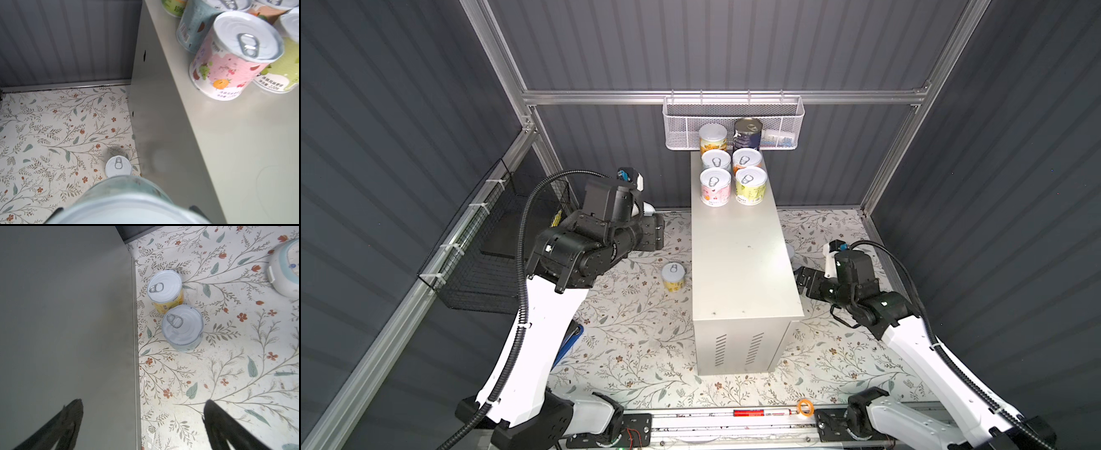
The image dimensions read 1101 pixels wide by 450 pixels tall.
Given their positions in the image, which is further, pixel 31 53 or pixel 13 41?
pixel 31 53

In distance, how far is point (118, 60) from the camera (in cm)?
61.5

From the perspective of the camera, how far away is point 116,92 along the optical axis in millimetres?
629

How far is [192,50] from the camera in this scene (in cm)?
25.8

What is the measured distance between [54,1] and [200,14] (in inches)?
15.35

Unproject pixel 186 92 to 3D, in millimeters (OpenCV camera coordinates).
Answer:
(46, -23, 221)

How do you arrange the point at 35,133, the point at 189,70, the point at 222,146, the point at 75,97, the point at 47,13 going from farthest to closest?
1. the point at 75,97
2. the point at 35,133
3. the point at 47,13
4. the point at 189,70
5. the point at 222,146

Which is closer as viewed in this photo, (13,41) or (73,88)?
(13,41)

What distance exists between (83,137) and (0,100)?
34.7 centimetres

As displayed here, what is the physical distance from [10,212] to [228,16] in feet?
1.978

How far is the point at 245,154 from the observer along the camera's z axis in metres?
0.192

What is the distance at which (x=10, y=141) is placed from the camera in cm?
45.0

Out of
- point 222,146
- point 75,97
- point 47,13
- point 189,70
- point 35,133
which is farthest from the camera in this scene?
point 75,97

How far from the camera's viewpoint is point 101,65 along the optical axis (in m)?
0.611

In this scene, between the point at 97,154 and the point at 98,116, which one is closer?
the point at 97,154

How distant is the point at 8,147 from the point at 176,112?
53.7 centimetres

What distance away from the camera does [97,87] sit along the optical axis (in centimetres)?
62.2

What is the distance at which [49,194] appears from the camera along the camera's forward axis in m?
0.406

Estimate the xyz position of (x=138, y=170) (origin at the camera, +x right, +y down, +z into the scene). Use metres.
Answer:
(-0.035, 0.175, 0.498)

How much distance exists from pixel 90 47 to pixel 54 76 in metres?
0.196

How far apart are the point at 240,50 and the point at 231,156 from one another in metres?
0.103

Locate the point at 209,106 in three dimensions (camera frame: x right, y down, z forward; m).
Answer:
(0.073, -0.005, 0.216)

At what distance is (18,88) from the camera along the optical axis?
55.6cm
